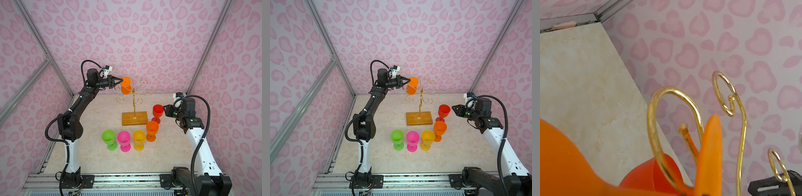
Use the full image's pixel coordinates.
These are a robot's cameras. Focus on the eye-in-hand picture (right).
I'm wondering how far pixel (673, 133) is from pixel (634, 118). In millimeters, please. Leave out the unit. 193
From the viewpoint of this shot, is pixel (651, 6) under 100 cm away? yes
